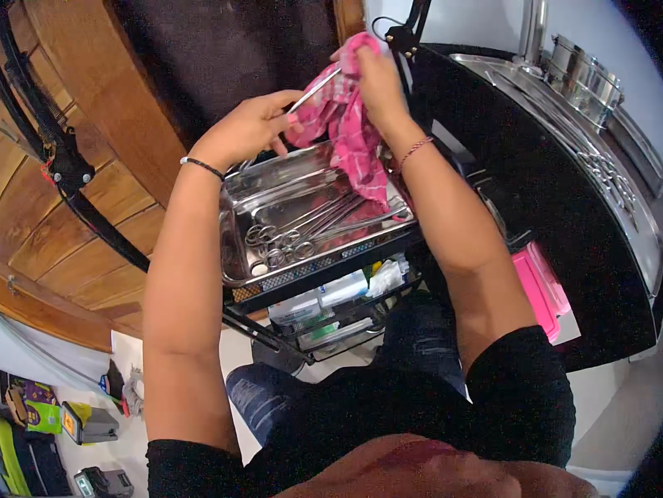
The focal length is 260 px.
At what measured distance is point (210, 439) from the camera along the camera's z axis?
0.594 ft

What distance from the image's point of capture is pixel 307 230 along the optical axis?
0.374 meters

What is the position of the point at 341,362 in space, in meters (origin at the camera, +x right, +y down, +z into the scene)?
(0.049, 0.467, 0.982)

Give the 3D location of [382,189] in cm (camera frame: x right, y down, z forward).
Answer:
(8.3, -9.6, 40.3)

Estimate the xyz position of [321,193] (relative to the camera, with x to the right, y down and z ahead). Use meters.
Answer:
(-0.018, -0.105, 0.476)

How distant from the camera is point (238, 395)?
0.520 meters

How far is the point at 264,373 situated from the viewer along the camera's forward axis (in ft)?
1.815

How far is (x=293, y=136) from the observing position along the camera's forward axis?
1.139 feet

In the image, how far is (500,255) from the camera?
246 millimetres

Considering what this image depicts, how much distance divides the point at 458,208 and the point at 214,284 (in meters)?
0.277

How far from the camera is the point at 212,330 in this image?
233 millimetres

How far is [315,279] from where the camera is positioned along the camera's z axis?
0.320 m

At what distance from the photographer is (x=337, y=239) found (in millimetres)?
373
